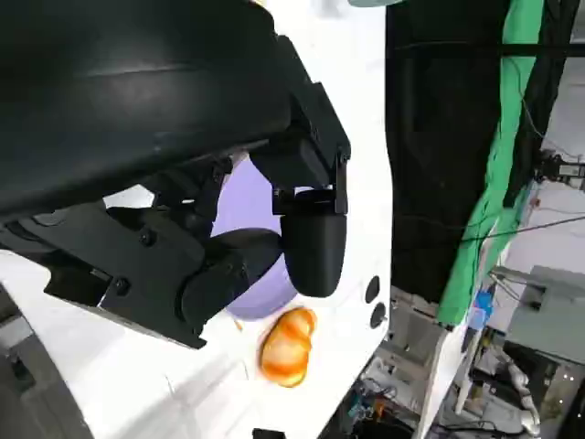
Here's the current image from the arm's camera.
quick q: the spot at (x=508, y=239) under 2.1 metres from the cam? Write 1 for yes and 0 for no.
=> 1
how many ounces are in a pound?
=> 16 ounces
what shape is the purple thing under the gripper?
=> round, like a disc
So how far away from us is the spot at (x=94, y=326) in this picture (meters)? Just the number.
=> 0.268
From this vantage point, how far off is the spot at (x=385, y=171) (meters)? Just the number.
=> 0.616
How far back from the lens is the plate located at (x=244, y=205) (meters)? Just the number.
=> 0.363
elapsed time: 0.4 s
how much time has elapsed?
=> 0.4 seconds have elapsed.
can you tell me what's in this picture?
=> a black robot gripper is over a white table with a purple plate and a bread-like orange-brown item, with a black and green backdrop and a cluttered room behind.
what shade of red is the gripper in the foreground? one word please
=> black
